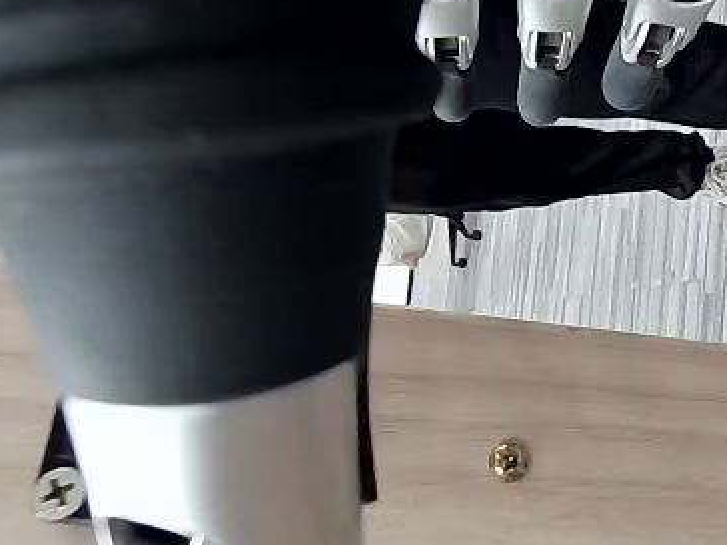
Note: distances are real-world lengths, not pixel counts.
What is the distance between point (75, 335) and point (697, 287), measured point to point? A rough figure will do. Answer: around 1.42 m
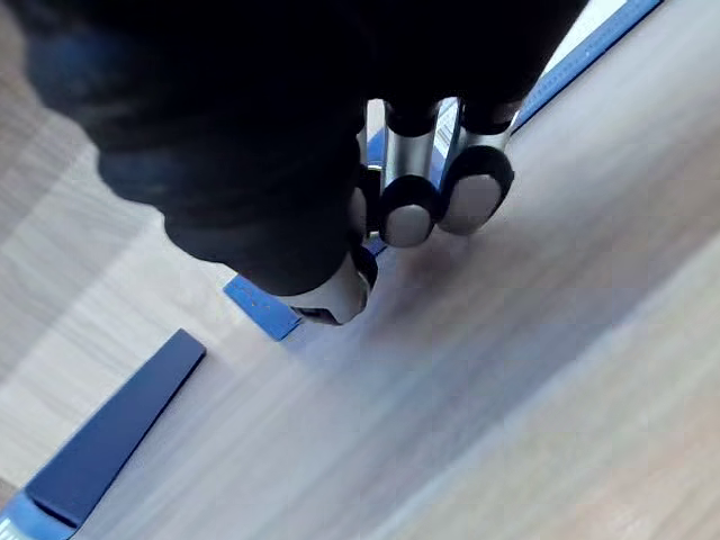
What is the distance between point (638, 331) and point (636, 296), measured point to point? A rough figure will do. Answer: around 0.01 m
